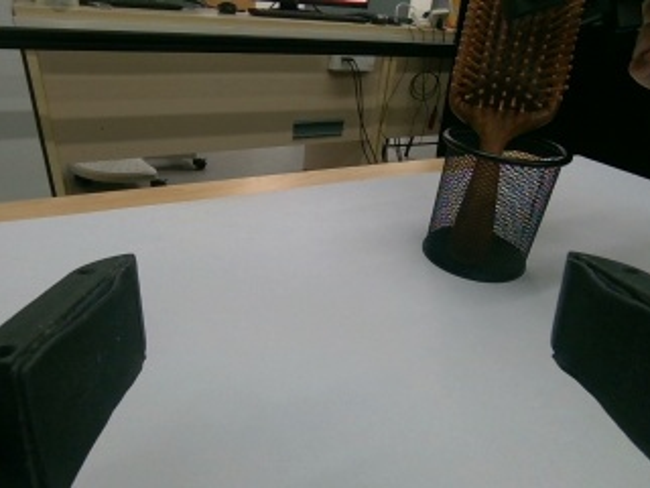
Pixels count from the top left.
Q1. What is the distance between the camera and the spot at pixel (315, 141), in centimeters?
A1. Its depth is about 166.3 cm.

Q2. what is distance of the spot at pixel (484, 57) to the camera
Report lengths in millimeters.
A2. Its depth is about 336 mm.

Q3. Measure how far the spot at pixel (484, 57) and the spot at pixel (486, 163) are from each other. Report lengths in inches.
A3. That's roughly 3.6 in.

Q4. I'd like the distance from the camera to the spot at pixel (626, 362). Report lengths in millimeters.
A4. 78 mm, roughly.

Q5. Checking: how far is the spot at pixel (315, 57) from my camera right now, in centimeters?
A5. 150.4 cm or so.

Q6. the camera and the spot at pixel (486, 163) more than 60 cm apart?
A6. No

